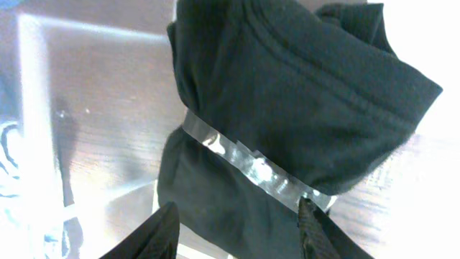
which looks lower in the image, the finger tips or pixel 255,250 Pixel 255,250
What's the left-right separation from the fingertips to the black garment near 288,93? 28 mm right
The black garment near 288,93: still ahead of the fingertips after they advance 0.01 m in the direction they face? Yep
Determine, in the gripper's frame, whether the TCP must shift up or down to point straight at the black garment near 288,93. Up
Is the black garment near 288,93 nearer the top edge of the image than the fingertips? Yep
